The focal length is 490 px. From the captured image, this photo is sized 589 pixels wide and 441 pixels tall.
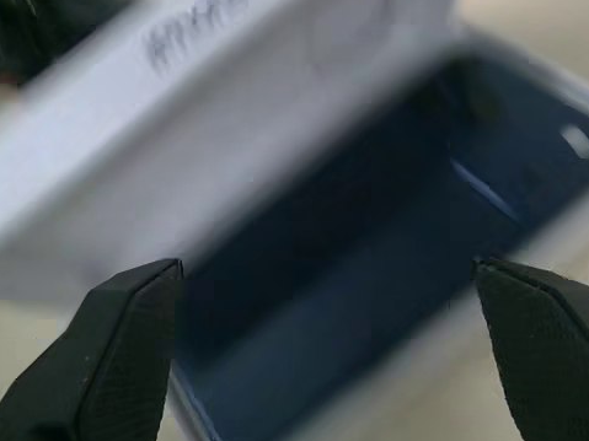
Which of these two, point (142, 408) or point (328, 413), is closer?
point (142, 408)

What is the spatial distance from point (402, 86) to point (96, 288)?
0.500 feet

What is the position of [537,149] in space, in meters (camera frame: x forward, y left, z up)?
(0.166, -0.083, 0.024)

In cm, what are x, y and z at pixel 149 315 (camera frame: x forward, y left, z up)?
(7.9, 2.4, -1.6)

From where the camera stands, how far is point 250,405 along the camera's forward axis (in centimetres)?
15.4

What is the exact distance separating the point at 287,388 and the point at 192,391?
0.034 metres

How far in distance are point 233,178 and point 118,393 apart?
12.9 centimetres

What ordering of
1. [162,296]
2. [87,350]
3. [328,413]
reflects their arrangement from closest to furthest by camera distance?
[87,350], [162,296], [328,413]

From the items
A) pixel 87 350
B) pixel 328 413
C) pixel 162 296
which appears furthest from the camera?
pixel 328 413

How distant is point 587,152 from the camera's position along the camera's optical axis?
0.161 m

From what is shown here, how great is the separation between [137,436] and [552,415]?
6.3 centimetres

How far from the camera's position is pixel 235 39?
130mm

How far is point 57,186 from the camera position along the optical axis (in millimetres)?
122

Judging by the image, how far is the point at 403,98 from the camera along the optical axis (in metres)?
0.191

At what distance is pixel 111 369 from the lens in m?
0.063

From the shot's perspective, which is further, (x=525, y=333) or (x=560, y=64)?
(x=560, y=64)

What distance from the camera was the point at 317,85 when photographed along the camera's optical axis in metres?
0.186

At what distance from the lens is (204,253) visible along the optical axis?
7.30 inches

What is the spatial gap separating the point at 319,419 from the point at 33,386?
10.2 centimetres

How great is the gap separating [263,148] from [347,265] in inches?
2.22

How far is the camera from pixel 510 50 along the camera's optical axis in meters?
0.186

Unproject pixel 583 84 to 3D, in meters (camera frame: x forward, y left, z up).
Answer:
(0.173, -0.101, 0.048)
